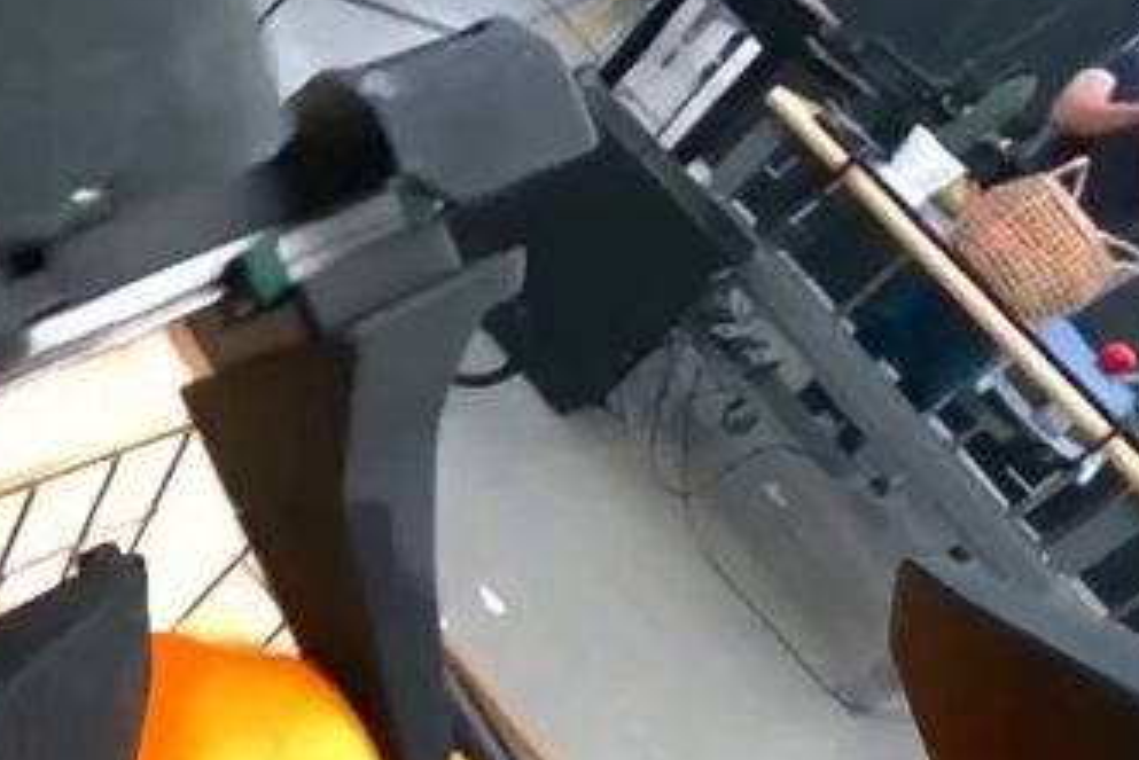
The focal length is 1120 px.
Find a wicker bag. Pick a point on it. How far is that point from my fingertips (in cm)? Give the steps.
Where the fingertips would meet: pixel (544, 595), depth ≈ 10.9 cm
Wicker bag: pixel (1030, 242), depth ≈ 233.0 cm
Ahead = object depth - fingertip depth = 233.0 - 10.9 = 222.1 cm
Right of the fingertips ≈ 124.0 cm
Down from the fingertips ≈ -36.2 cm
Total distance = √(ahead² + right² + down²) = √(222.1² + 124.0² + (-36.2)²) = 256.9 cm
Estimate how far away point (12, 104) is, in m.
0.063
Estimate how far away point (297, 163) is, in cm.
14.4
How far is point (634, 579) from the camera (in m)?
2.385
